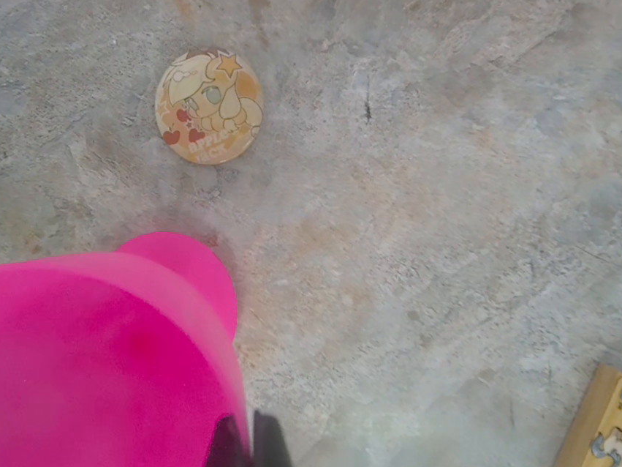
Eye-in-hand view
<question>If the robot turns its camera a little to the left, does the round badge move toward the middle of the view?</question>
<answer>Yes</answer>
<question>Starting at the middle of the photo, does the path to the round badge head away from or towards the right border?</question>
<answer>Away from</answer>
